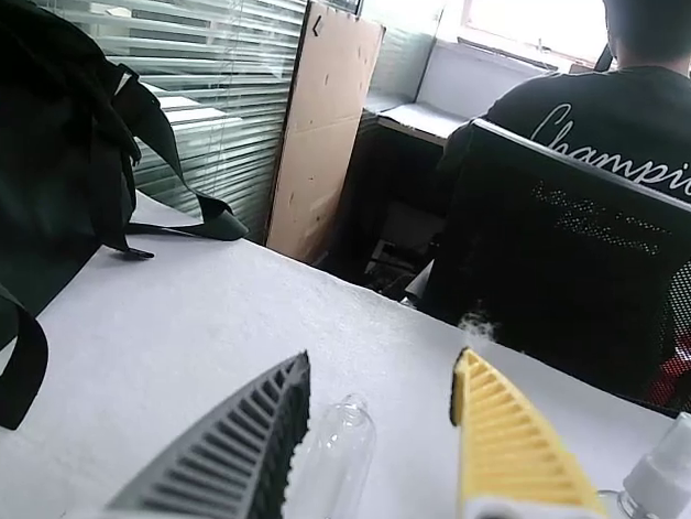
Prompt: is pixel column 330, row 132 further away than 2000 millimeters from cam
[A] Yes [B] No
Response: [B] No

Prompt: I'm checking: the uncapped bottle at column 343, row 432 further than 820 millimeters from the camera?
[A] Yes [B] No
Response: [B] No

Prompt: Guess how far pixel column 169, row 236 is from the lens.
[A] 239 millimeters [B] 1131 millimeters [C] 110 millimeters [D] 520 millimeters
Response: [D] 520 millimeters

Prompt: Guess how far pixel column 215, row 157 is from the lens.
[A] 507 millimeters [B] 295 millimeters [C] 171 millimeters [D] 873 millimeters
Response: [D] 873 millimeters

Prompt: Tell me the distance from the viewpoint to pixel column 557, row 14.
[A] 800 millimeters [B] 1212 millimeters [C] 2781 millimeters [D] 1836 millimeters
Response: [D] 1836 millimeters

